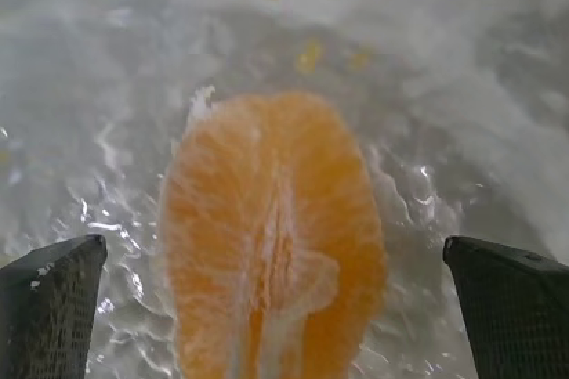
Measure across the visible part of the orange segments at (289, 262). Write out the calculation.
True span: about 4.0 cm
Opposite edges: (166, 278), (384, 251)
Span in the image = sqrt((384 - 166)^2 + (278 - 251)^2) = 220 px
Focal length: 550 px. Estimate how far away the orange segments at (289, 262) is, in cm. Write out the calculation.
Depth = focal length * true span / span in the image = 550 * 4.0 / 220 = 10.0 cm
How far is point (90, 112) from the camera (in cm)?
11.9
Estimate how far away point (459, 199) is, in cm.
10.5
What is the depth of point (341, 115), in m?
0.11
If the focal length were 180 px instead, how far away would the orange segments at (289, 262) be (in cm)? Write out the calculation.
Depth = focal length * true span / span in the image = 180 * 4.0 / 220 = 3.3 cm
